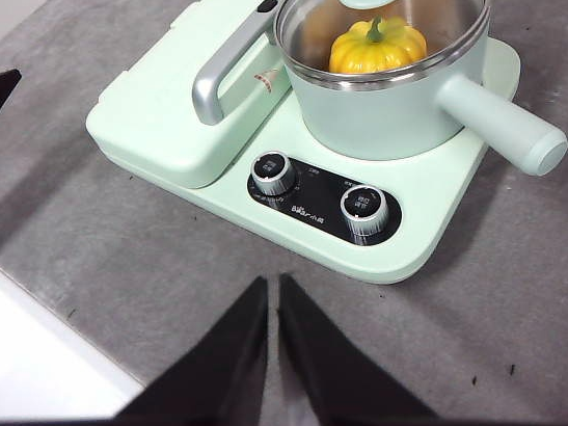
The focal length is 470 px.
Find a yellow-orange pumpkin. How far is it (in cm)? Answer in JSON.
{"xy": [376, 46], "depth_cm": 38.4}
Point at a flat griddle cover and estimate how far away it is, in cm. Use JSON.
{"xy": [174, 98], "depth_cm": 44.8}
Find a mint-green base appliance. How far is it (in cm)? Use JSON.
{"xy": [243, 192], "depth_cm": 39.9}
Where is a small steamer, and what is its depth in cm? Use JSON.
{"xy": [387, 108], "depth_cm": 32.9}
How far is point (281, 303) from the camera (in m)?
0.11
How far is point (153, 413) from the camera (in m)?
0.07
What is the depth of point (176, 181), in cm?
41.7
